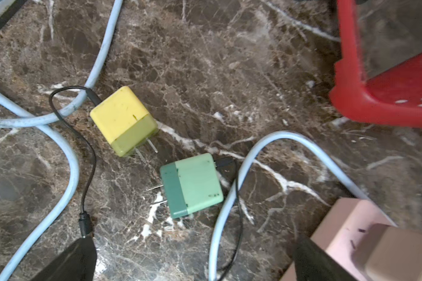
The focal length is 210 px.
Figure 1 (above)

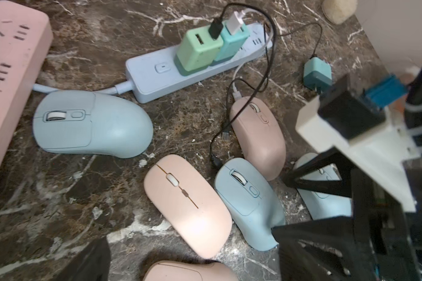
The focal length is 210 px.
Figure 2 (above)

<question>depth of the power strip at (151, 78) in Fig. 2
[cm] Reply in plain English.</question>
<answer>The range from the camera to the power strip at (151, 78) in Fig. 2 is 23.2 cm.</answer>
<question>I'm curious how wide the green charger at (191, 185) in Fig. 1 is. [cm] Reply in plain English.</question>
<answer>For the green charger at (191, 185) in Fig. 1, the width is 4.6 cm.</answer>
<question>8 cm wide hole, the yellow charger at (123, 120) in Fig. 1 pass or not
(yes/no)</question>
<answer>yes</answer>
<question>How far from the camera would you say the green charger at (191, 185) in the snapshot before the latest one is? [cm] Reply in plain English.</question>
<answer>The camera sees the green charger at (191, 185) in the snapshot before the latest one at a depth of 17.0 cm.</answer>
